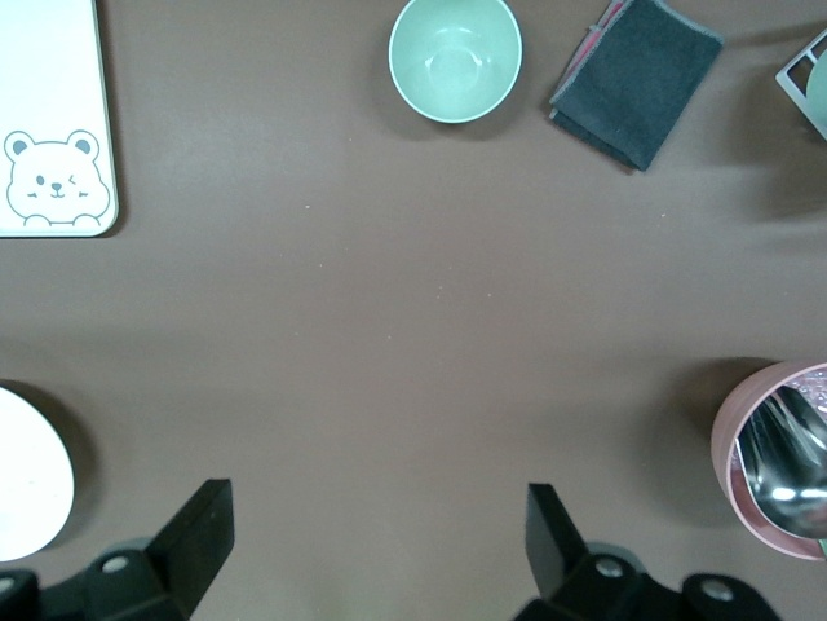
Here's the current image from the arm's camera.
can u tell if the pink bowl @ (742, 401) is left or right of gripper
Right.

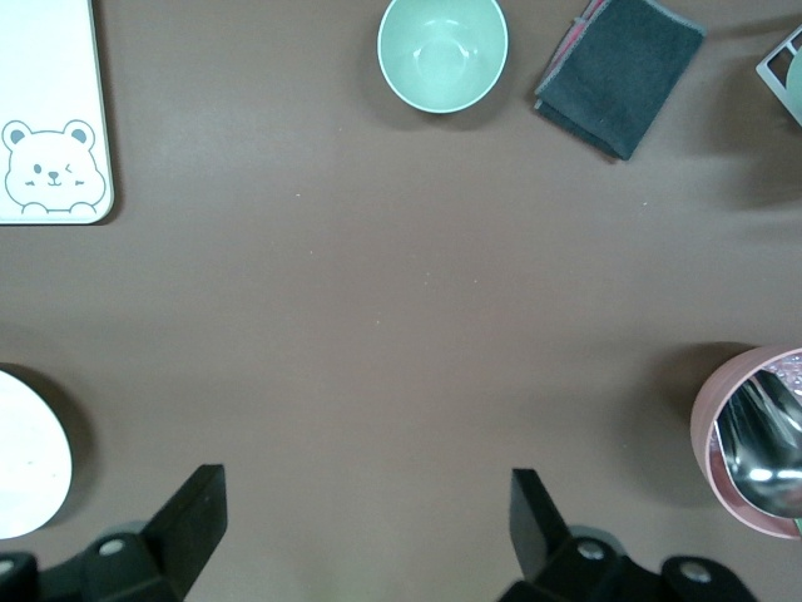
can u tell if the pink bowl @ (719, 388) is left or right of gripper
Right.

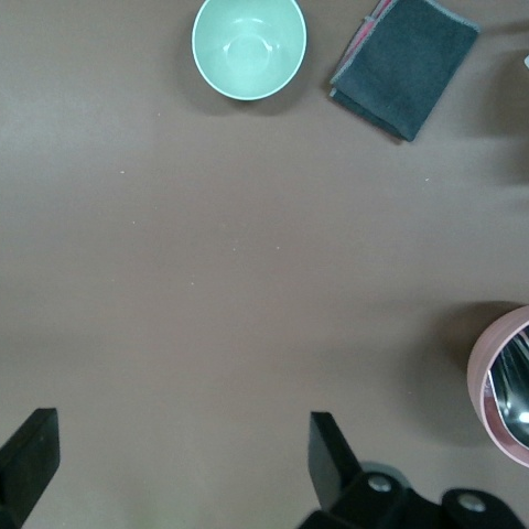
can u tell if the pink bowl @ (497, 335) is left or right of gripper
Right.

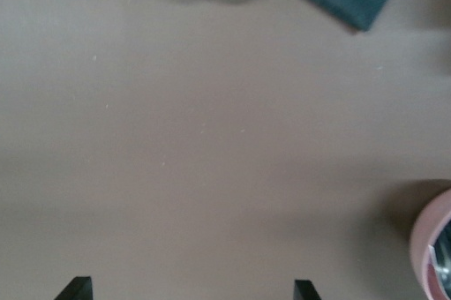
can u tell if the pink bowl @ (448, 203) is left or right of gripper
Right.

